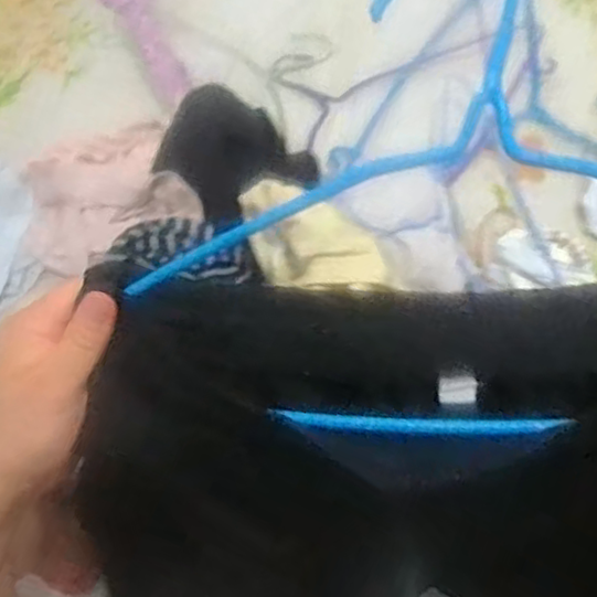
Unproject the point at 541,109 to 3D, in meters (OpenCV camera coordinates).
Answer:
(0.266, -0.208, 0.793)

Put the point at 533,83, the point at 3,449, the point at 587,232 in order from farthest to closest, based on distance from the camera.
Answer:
the point at 533,83 → the point at 587,232 → the point at 3,449

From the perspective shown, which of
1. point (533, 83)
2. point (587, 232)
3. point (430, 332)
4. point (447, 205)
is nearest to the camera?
point (430, 332)

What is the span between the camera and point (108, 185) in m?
0.72

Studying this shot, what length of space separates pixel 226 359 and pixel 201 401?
1.13 inches

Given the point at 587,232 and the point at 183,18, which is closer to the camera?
the point at 587,232

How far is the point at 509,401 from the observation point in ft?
1.32

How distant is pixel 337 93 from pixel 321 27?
4.57 inches

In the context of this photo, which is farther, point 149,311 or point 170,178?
point 170,178

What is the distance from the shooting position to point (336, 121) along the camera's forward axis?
2.618 feet

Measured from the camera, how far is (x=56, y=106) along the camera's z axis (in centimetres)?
81.1

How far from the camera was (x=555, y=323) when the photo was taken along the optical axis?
0.40 meters

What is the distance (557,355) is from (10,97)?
70.5cm

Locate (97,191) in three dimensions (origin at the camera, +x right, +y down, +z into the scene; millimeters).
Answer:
(-203, -110, 724)

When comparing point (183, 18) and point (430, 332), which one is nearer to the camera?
point (430, 332)

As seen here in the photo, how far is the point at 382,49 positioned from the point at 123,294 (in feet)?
1.98

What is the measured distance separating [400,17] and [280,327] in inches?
23.91

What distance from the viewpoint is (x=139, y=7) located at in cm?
89.5

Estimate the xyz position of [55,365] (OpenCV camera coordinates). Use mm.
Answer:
(-117, 31, 352)

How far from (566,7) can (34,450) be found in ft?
2.66

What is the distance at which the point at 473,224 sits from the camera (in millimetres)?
716

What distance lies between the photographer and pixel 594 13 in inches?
34.14

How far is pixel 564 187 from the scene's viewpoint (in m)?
0.74
